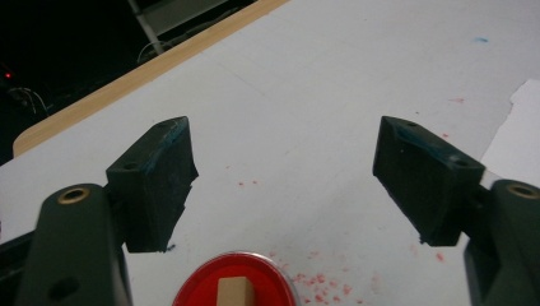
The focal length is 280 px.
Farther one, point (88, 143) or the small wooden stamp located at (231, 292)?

Point (88, 143) is further.

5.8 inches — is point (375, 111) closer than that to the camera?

No

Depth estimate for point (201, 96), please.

Roughly 12.6 inches from the viewpoint.

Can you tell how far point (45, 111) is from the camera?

58.8 inches from the camera.

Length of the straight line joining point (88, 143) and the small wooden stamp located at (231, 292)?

Around 10.4 inches, point to point.

